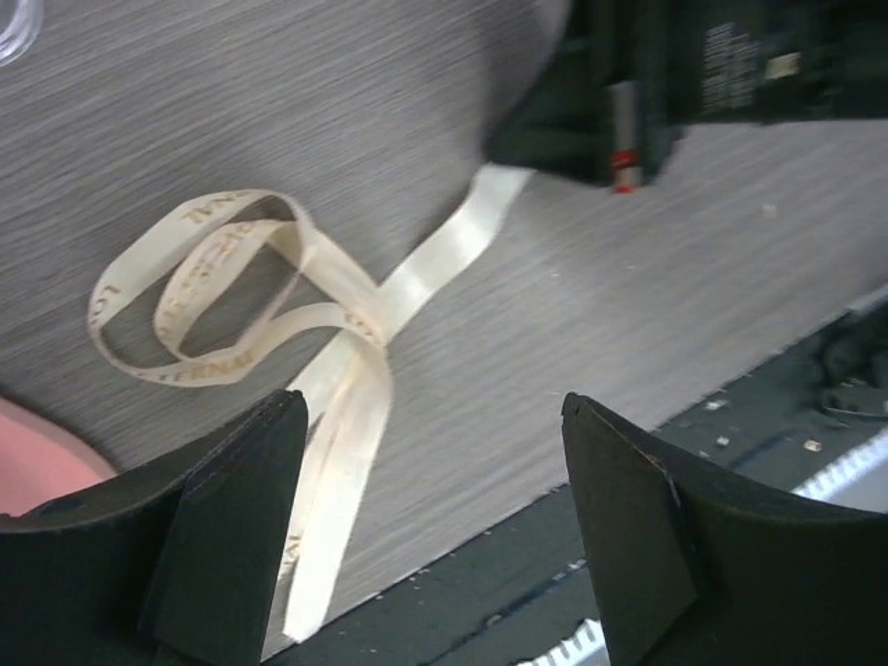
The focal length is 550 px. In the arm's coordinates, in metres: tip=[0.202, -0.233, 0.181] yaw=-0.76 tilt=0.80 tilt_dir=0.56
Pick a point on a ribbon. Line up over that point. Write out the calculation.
Ribbon: at (196, 243)
Where the gripper would land: (368, 340)
Gap right in the image ≈ -0.085 m
Gap up in the image ≈ 0.050 m
Image right, in the arm's axes = (cos(yaw), sin(yaw)) = (cos(-0.76), sin(-0.76)) = (0.725, -0.689)
Image up, in the arm's axes = (-sin(yaw), cos(yaw)) = (0.689, 0.725)
Move = gap right × image right + gap up × image up = -0.085 × (0.725, -0.689) + 0.050 × (0.689, 0.725) = (-0.027, 0.095) m
New position = tip + move = (0.202, -0.233) + (-0.027, 0.095) = (0.175, -0.138) m
Length of the move = √((-0.027)² + 0.095²) = 0.099 m
Lined up already (within 0.02 m)? 0.099 ≥ 0.02, so no
